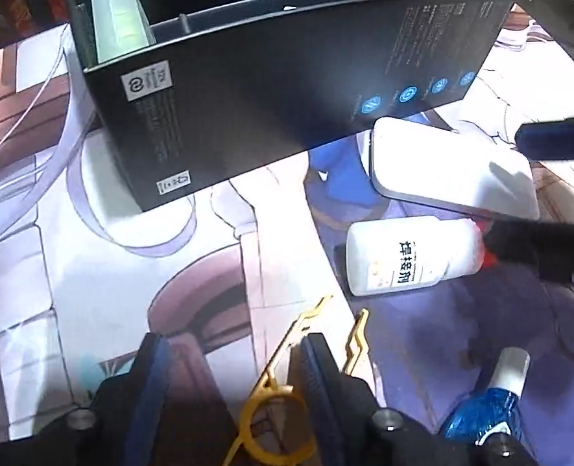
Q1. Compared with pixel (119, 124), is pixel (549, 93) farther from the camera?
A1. yes

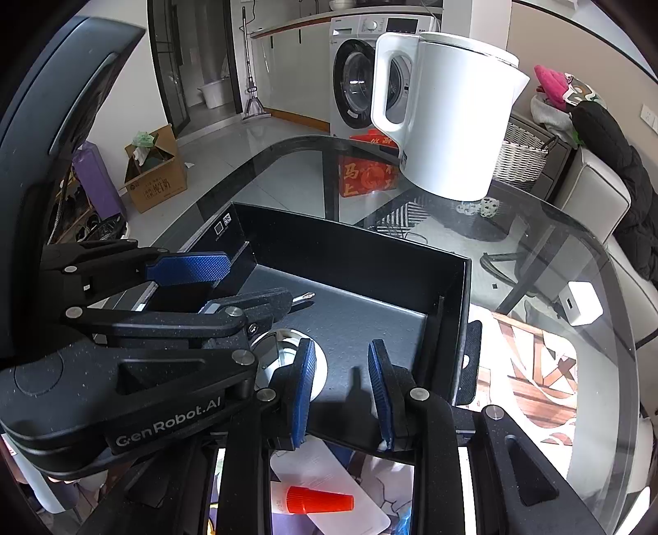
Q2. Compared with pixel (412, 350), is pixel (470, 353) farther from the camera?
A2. no

